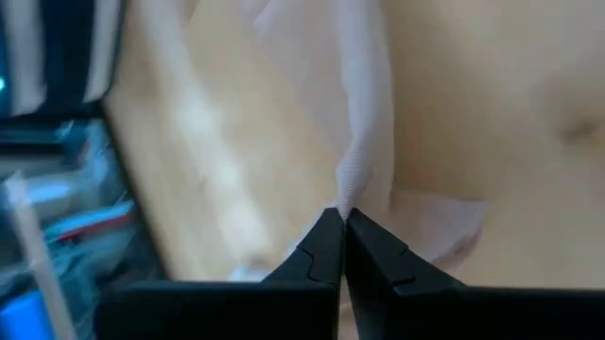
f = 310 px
I'd like the distance from the camera to the point at column 194, row 98.
A: 15.7 centimeters B: 33.9 centimeters
B
The point at column 175, row 260 vs the point at column 506, row 127: how much deeper into the scene is the first?
A: 60.7 centimeters B: 32.9 centimeters
B
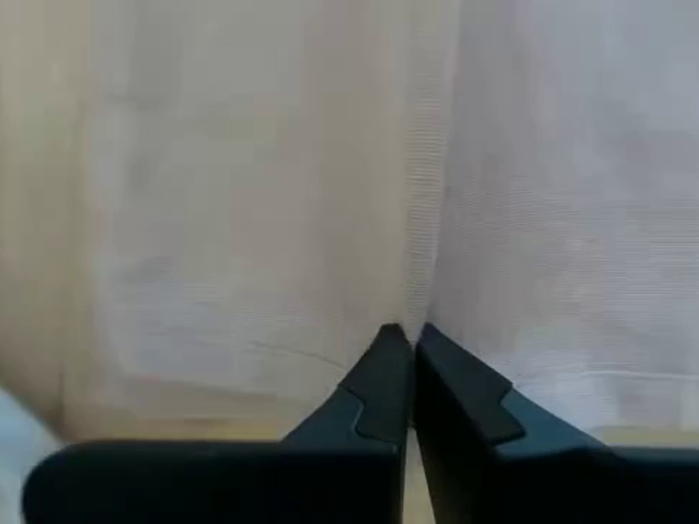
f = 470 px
I'd like the distance from the camera to the point at column 64, row 220.
A: 7.5 centimeters B: 4.2 centimeters C: 13.2 centimeters
C
